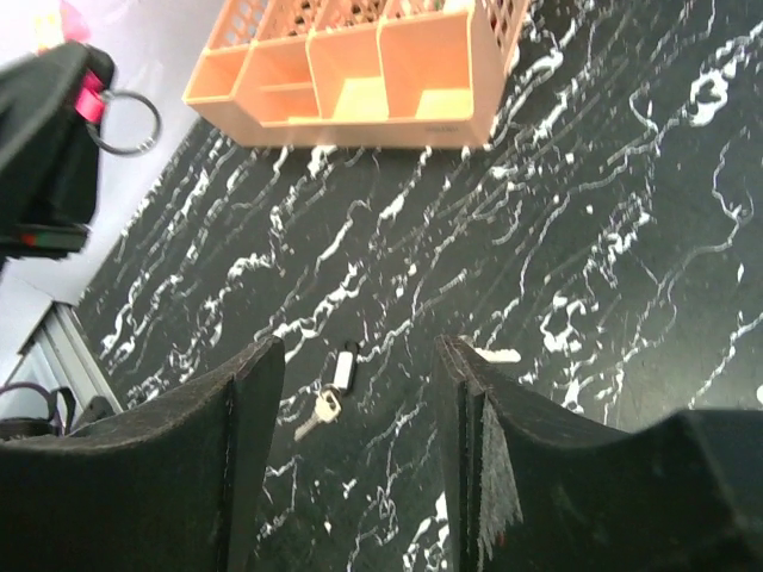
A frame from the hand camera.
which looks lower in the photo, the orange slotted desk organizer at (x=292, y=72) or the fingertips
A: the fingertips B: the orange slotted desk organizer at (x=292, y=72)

A: the fingertips

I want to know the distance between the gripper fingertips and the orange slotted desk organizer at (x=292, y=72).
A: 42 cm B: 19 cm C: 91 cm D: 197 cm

A: 42 cm

